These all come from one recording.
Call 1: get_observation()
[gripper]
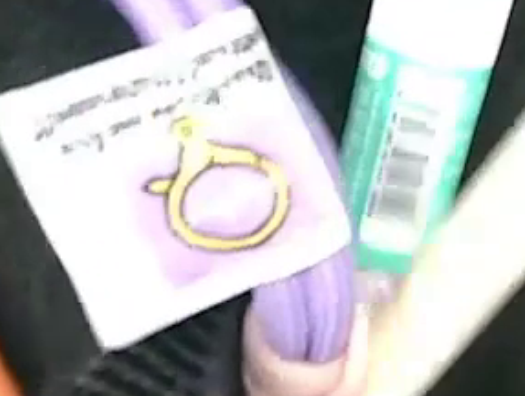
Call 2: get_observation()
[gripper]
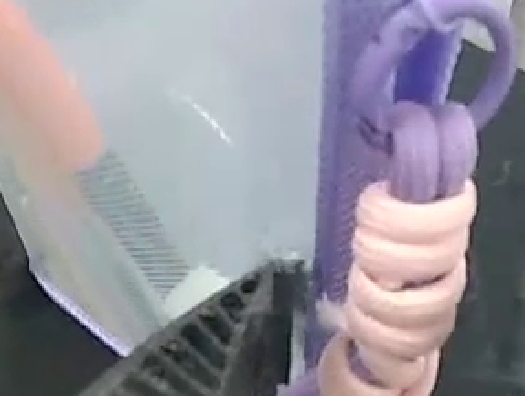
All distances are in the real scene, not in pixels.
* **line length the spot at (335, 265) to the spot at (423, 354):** 20 millimetres
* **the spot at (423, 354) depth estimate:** 126 millimetres
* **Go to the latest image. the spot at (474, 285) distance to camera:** 302 millimetres
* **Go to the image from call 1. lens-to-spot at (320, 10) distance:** 135 millimetres
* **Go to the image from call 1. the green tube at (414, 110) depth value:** 125 millimetres
